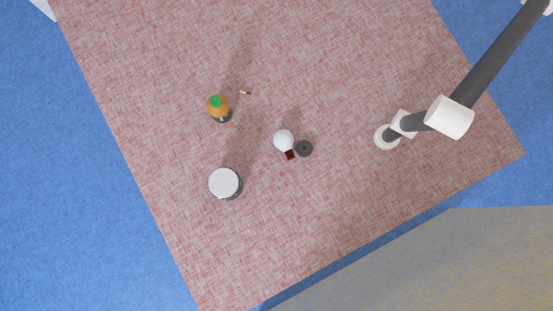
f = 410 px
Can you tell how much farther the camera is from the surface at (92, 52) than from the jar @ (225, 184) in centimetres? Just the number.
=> 17.2
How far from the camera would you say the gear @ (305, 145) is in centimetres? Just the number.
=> 114.4
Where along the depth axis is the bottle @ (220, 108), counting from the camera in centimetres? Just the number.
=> 105.7
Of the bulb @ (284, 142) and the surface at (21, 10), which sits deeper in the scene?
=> surface at (21, 10)
